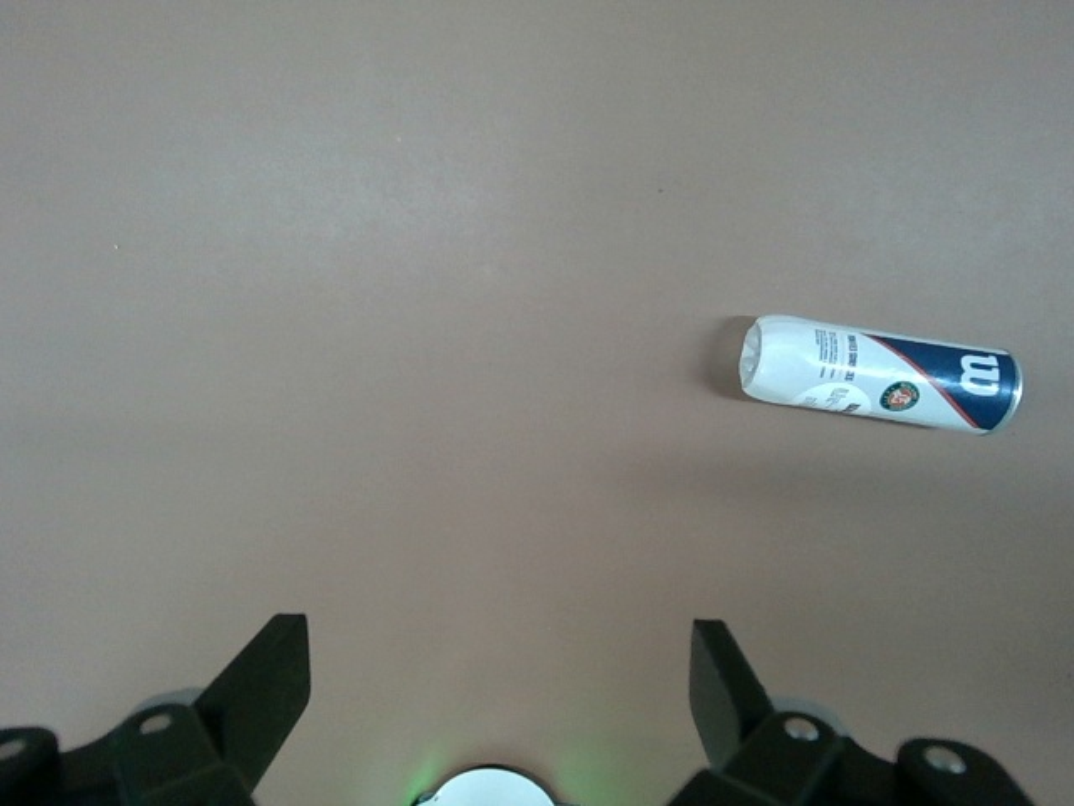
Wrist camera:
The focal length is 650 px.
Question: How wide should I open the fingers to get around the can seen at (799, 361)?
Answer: Close to 2.8 inches.

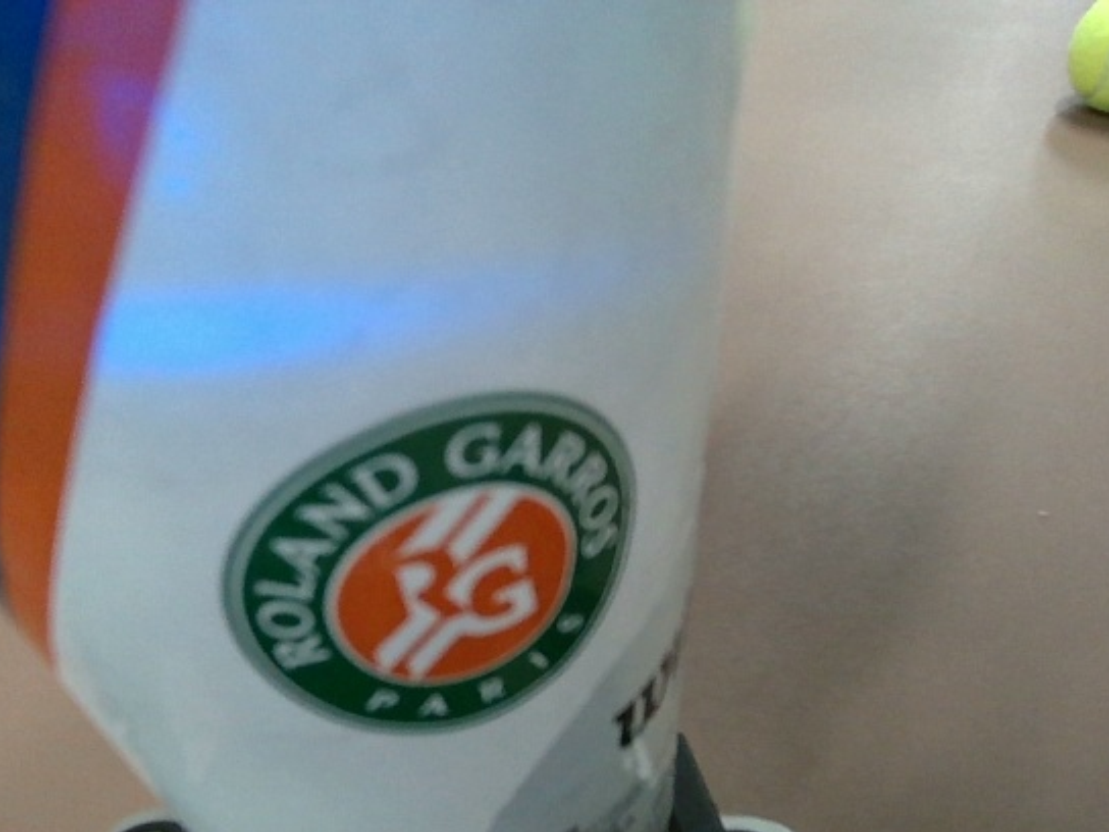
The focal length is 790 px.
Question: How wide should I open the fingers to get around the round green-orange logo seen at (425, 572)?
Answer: Close to 1.4 inches.

